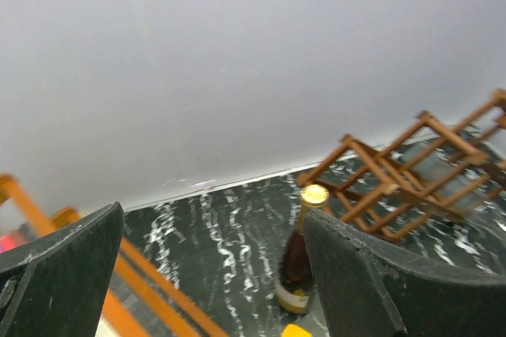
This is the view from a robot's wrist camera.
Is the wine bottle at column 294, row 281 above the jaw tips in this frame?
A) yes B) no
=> B
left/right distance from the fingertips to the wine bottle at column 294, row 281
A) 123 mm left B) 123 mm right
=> B
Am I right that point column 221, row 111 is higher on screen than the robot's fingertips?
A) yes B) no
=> A
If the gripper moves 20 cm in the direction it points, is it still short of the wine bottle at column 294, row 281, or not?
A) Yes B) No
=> B
